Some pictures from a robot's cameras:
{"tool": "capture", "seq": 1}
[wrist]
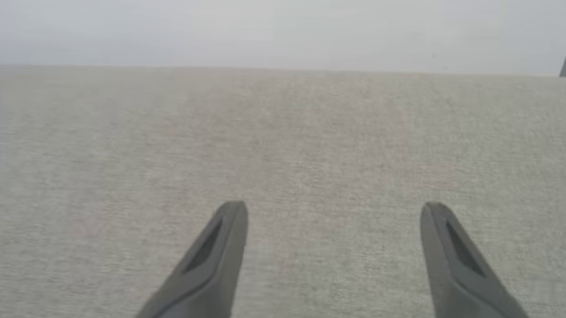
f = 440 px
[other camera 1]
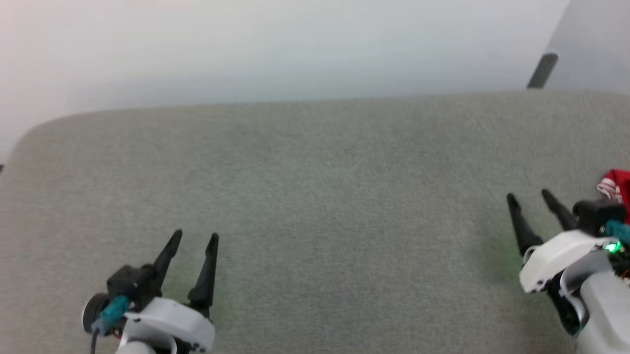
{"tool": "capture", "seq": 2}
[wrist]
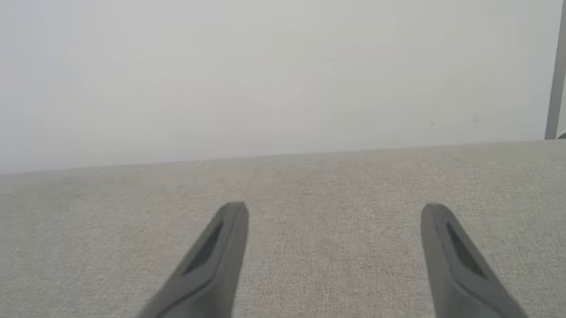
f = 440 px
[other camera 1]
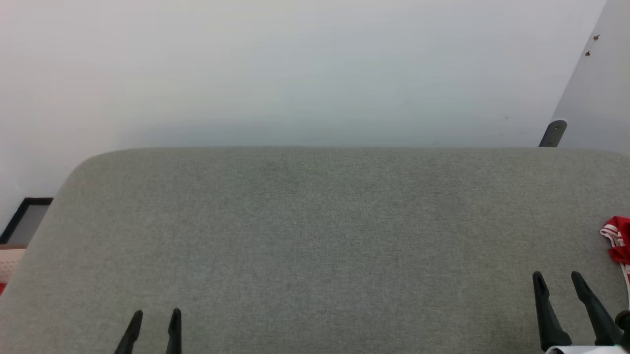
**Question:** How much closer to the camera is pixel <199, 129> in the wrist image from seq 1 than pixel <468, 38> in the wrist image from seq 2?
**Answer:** 277 mm

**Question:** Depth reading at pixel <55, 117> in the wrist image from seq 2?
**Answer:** 736 mm

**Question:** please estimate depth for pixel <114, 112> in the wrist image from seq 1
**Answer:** 326 mm

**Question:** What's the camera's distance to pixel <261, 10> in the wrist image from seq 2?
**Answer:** 608 mm

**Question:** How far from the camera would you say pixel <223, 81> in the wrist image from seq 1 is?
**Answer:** 355 mm

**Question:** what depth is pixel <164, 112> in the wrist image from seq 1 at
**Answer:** 320 mm

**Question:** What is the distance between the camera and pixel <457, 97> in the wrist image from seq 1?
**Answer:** 307 mm

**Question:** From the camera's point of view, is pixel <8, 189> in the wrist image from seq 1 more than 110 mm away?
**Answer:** yep

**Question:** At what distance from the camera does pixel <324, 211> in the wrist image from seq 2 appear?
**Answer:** 377 mm

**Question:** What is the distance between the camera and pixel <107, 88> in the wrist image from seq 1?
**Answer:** 359 mm

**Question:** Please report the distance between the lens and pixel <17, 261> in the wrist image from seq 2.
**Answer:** 395 mm

